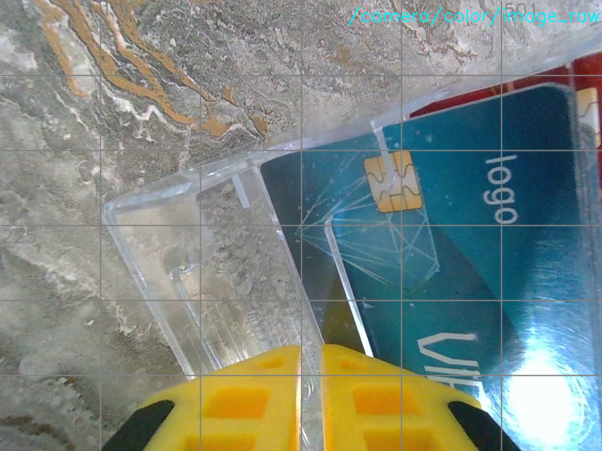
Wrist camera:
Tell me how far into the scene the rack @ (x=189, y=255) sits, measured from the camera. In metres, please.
roughly 0.094 metres
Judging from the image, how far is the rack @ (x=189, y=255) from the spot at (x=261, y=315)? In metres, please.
roughly 0.029 metres
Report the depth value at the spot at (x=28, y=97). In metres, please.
roughly 0.071 metres
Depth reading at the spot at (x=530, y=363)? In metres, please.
roughly 0.066 metres
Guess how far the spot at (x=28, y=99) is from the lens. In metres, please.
roughly 0.071 metres
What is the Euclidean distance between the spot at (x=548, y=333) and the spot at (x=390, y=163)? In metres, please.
roughly 0.040 metres
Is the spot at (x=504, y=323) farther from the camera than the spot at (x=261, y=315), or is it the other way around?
the spot at (x=261, y=315)
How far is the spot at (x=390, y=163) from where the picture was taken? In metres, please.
roughly 0.065 metres
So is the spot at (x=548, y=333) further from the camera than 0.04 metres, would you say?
yes
